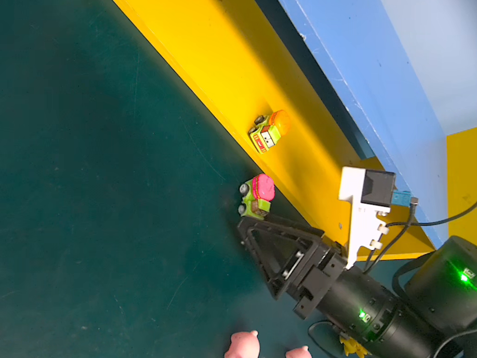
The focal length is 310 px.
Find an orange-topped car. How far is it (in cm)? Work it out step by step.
Location: (269, 131)
Edges: (253, 145), (285, 112)
Size in the image = √((285 − 253)² + (145 − 112)²) = 46 px
True size ≈ 5.4 cm
Depth = focal length × true size ÷ size in the image = 310 × 5.4 ÷ 46 = 36.4 cm
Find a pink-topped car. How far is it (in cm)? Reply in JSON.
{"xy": [257, 196], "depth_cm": 34.5}
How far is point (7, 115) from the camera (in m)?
0.230
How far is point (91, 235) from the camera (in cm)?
25.3
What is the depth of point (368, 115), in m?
0.297
